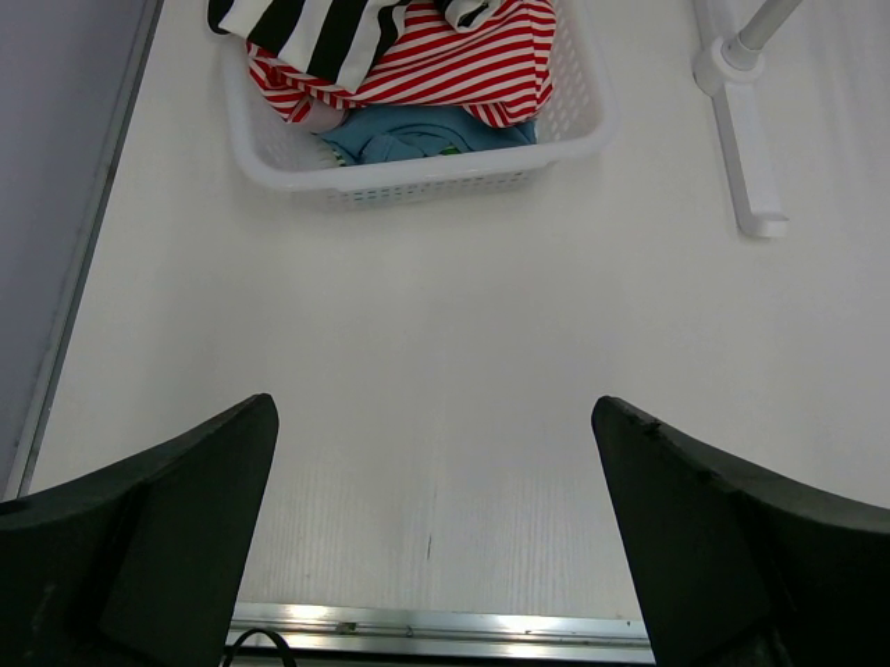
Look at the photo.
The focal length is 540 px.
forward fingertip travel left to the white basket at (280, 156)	0.28m.
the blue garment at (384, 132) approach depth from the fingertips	0.30m.
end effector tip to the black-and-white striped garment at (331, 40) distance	0.29m.
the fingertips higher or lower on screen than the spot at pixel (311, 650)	Higher.
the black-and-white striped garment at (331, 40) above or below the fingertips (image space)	Above.
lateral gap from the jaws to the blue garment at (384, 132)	0.05m left.
